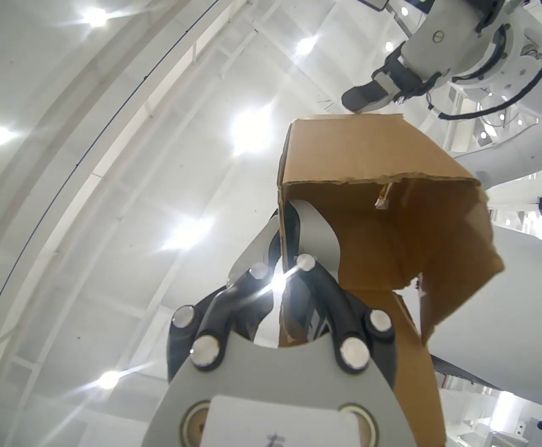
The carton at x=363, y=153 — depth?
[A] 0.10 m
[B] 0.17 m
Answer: [A] 0.10 m
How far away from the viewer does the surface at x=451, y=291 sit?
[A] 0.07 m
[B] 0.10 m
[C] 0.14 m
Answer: [B] 0.10 m
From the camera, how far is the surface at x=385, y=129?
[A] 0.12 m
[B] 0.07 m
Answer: [A] 0.12 m
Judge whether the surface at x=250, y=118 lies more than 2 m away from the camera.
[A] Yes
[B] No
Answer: [A] Yes
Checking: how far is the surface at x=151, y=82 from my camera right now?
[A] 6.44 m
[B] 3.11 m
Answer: [B] 3.11 m
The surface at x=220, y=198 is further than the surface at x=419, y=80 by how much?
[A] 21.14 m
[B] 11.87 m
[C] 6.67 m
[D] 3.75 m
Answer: [D] 3.75 m
